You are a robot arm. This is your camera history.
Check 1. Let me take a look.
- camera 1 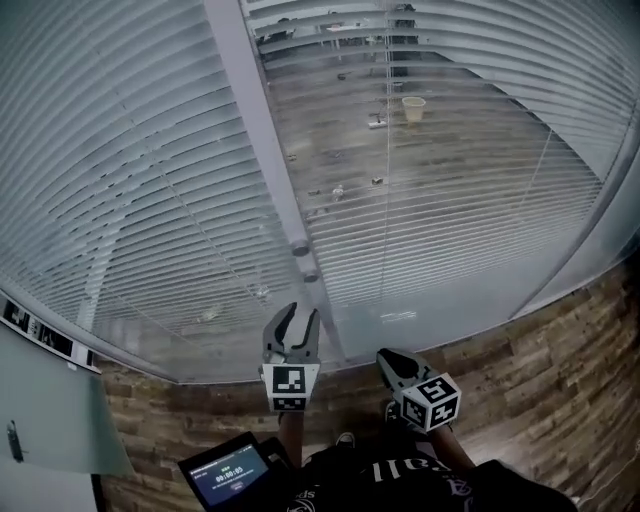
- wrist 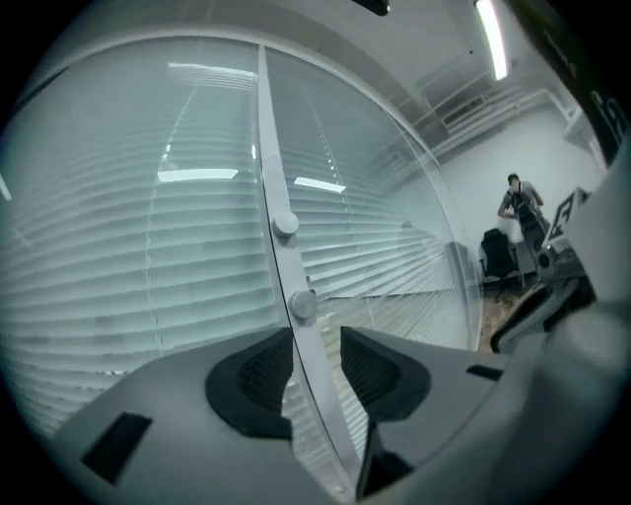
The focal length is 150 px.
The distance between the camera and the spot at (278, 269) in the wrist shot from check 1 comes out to 16.2 cm.
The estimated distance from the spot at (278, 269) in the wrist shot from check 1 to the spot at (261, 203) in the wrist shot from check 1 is 11.0 cm.
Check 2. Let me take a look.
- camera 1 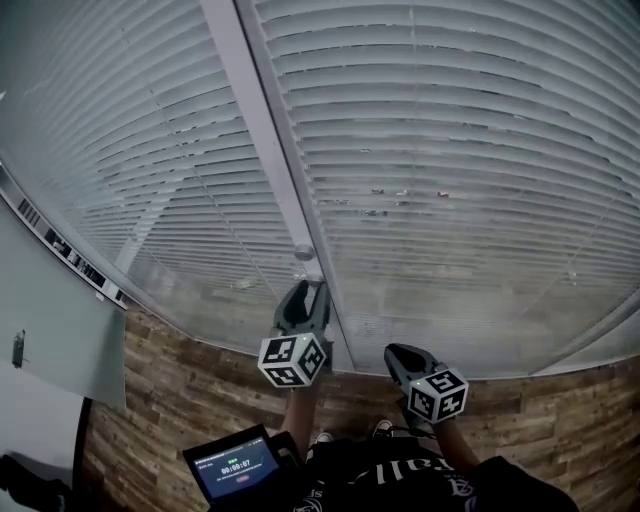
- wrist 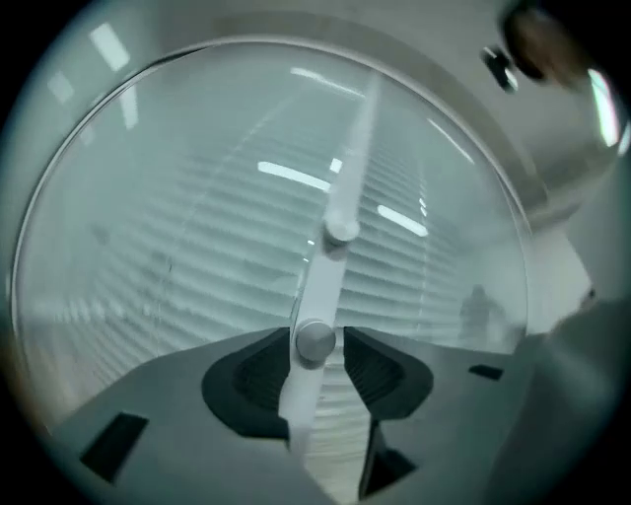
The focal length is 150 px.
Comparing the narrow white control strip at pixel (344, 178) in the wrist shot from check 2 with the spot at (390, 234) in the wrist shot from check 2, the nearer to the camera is the narrow white control strip at pixel (344, 178) in the wrist shot from check 2.
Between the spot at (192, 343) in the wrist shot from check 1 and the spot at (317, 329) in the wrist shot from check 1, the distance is 14.5 cm.
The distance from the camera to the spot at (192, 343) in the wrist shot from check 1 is 12.0 cm.
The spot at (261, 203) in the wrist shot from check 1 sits 20.8 cm from the camera.
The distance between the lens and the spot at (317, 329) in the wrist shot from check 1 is 16.6 cm.
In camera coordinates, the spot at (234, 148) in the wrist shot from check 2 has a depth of 17.7 cm.
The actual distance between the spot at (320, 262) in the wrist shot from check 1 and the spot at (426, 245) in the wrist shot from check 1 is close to 47.8 cm.
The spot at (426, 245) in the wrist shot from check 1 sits 48.4 cm from the camera.
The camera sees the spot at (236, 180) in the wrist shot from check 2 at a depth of 16.6 cm.
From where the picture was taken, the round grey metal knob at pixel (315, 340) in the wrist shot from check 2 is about 10.0 cm away.
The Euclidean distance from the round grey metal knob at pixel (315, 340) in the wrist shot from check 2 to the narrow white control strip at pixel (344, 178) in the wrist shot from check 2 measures 16.3 cm.
